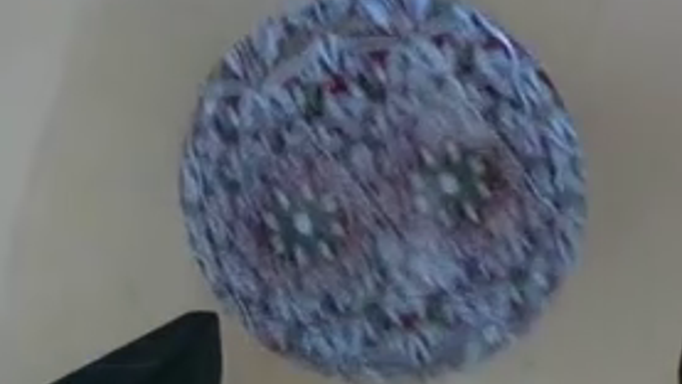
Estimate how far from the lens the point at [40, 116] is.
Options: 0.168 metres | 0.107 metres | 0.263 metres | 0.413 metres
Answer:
0.168 metres
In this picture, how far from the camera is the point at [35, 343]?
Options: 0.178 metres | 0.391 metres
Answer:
0.178 metres
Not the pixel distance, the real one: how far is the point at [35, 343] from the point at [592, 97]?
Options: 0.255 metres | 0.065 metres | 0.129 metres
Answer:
0.129 metres
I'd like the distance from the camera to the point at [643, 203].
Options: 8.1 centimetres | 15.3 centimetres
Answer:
15.3 centimetres
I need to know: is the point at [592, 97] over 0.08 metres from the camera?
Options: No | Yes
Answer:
Yes
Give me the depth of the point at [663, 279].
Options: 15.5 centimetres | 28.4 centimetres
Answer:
15.5 centimetres
